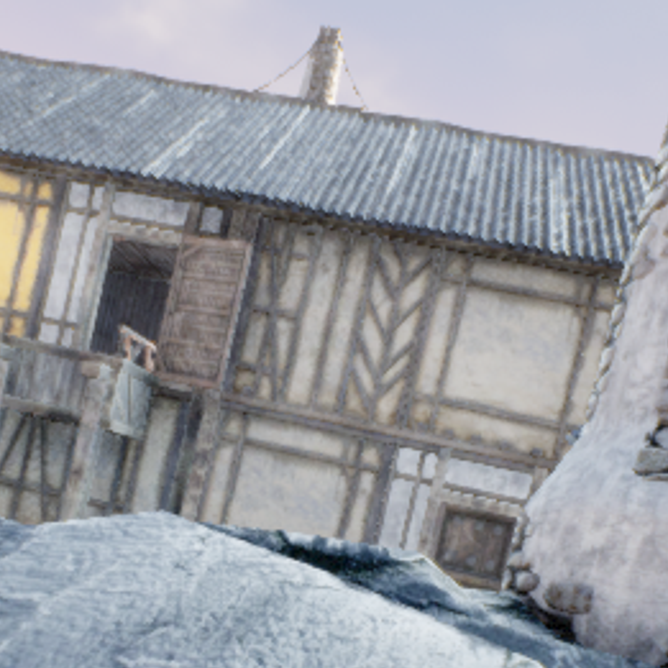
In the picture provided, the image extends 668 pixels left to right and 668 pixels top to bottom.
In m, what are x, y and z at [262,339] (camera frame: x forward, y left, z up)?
(12.58, 1.13, -0.16)

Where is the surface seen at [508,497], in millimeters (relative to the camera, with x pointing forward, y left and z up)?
(11817, -2480, -2417)

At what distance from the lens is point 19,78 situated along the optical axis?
52.5ft

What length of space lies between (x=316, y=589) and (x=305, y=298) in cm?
975

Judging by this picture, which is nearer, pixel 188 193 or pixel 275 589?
pixel 275 589

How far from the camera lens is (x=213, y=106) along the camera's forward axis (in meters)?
16.0

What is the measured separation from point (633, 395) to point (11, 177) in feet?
37.7

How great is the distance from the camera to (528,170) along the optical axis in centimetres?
1480

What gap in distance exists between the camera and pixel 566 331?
40.5ft

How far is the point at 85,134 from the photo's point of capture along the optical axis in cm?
1385

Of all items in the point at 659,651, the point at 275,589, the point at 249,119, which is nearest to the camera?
the point at 275,589

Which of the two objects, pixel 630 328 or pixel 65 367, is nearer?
pixel 630 328

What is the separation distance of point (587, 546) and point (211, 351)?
8721mm

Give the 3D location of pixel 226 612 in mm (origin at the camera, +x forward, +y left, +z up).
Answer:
(2765, 387, -995)

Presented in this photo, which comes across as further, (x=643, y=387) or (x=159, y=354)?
(x=159, y=354)

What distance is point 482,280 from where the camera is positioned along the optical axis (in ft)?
41.3

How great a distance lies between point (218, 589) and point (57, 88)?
571 inches

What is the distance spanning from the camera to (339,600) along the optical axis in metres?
3.01

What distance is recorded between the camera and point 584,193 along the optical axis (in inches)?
553

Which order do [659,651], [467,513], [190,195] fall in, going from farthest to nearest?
[190,195]
[467,513]
[659,651]

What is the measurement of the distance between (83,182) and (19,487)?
483cm

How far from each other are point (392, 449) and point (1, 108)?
871cm

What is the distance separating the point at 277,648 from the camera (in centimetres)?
270
